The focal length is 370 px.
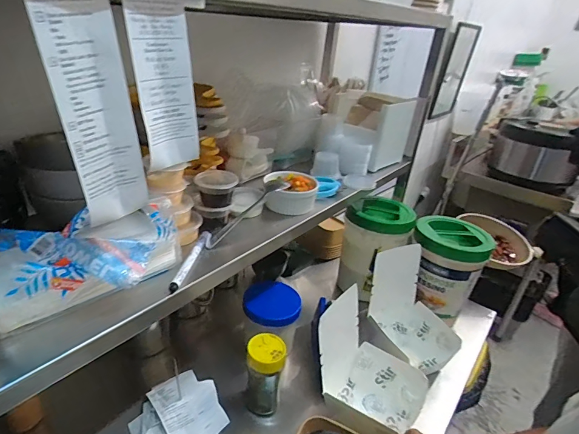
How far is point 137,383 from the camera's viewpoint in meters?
0.78

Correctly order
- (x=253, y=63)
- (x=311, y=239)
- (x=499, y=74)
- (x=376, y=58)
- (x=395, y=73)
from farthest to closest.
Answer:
(x=499, y=74) → (x=395, y=73) → (x=376, y=58) → (x=311, y=239) → (x=253, y=63)

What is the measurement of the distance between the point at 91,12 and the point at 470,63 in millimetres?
1789

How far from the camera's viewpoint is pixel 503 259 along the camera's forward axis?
3.513 ft

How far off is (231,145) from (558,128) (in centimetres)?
171.8

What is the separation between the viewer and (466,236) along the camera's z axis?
2.845ft

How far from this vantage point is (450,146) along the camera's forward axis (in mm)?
1879

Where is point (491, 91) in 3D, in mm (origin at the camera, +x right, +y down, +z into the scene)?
(842, -526, 1629)

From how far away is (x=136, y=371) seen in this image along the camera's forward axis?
2.557ft

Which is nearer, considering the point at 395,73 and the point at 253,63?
the point at 253,63

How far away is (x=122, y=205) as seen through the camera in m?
0.32

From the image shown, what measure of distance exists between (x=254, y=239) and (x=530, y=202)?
1.73 metres

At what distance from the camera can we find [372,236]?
2.859ft

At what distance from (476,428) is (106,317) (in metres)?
1.70

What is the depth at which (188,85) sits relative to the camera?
32.7 centimetres

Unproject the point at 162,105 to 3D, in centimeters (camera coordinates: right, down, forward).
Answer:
(-11.2, -9.9, 31.8)

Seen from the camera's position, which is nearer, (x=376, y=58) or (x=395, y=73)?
(x=376, y=58)

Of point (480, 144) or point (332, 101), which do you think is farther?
point (480, 144)

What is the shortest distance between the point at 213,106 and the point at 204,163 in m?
0.09

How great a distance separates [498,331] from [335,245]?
4.825ft

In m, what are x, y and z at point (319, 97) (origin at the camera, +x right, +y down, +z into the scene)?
(0.073, -0.304, 0.949)

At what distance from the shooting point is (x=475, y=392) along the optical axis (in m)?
1.16

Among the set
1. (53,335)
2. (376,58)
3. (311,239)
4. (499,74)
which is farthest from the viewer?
(499,74)
